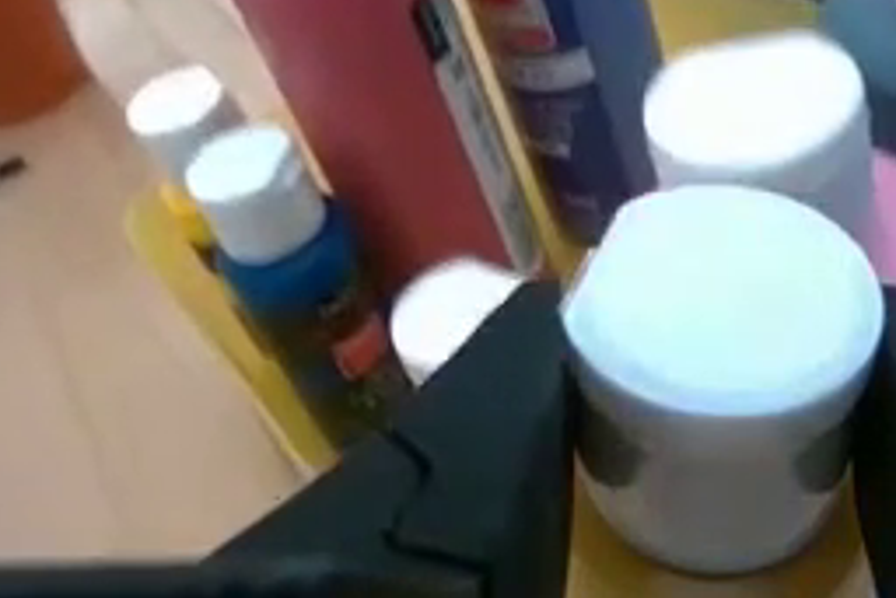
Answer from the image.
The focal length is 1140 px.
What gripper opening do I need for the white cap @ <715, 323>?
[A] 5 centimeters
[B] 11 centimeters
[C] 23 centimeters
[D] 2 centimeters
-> D
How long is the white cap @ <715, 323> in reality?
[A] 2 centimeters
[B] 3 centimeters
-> B
